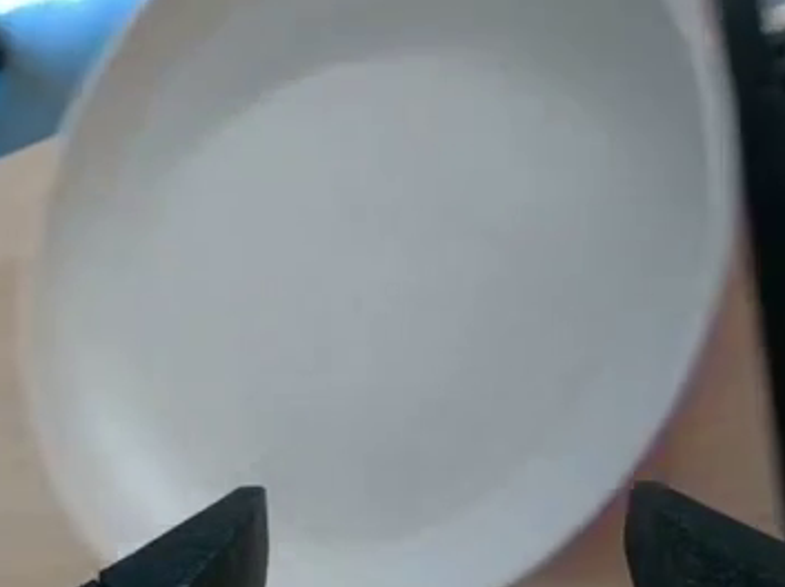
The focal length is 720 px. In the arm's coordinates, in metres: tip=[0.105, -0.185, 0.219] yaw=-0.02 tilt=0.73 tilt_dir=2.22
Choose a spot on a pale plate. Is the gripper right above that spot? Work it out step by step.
Pale plate: at (374, 281)
Going straight down, the gripper lands at: (549, 520)
Offset right in the image ≈ -0.058 m
Offset up in the image ≈ 0.071 m
Image right, in the arm's axes = (cos(yaw), sin(yaw)) = (cos(-0.02), sin(-0.02)) = (1.000, -0.020)
Image up, in the arm's axes = (-sin(yaw), cos(yaw)) = (0.020, 1.000)
Move = offset right * image right + offset up * image up = -0.058 * (1.000, -0.020) + 0.071 * (0.020, 1.000) = (-0.057, 0.072) m
Goal = tip + move = (0.105, -0.185) + (-0.057, 0.072) = (0.048, -0.113) m
Length of the move = sqrt((-0.057)^2 + 0.072^2) = 0.092 m
Lined up (within 0.02 m)? 0.092 >= 0.02, so no
